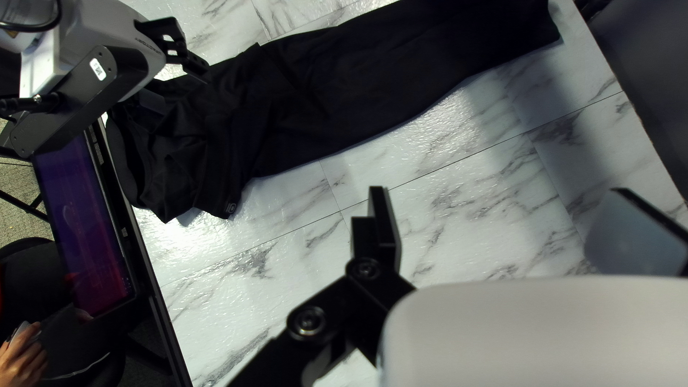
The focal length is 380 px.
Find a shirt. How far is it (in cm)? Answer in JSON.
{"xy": [344, 92], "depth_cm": 58.8}
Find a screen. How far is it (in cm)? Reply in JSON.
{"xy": [86, 221], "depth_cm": 63.0}
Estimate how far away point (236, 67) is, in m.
0.60
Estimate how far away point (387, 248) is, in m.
0.11
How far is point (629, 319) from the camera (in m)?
0.07
